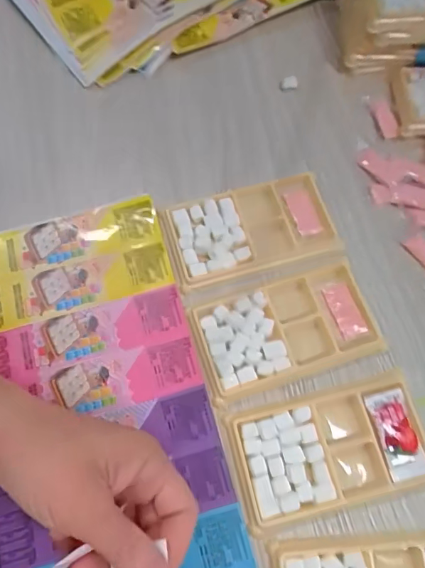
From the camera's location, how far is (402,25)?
401 mm

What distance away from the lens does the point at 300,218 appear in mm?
374

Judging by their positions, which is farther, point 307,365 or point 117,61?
point 117,61

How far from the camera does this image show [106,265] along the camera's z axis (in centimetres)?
35.4

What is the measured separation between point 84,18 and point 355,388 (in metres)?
0.407

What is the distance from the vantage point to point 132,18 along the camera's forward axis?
16.52 inches

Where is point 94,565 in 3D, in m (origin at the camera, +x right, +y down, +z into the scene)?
(-0.058, 0.138, 0.220)

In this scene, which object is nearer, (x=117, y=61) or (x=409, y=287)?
(x=409, y=287)

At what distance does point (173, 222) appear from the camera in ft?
1.184

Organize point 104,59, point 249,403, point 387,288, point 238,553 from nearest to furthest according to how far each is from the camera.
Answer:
point 238,553, point 249,403, point 387,288, point 104,59

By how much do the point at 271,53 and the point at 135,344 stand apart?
1.119ft

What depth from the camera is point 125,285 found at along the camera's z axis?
348 mm

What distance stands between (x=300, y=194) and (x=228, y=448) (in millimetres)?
213

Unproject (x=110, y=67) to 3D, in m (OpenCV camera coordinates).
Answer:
(-0.095, -0.201, 0.416)

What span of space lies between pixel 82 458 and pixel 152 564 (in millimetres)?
59

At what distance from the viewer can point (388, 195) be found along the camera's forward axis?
390 millimetres

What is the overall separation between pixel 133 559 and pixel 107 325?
169mm

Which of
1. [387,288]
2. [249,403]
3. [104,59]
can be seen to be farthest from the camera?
[104,59]

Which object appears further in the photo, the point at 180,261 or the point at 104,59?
the point at 104,59

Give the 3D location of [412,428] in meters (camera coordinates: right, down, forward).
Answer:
(0.140, 0.101, 0.314)

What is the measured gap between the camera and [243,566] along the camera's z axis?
0.286m

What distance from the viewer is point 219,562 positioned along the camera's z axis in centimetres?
28.6

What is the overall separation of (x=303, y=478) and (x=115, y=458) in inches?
5.40
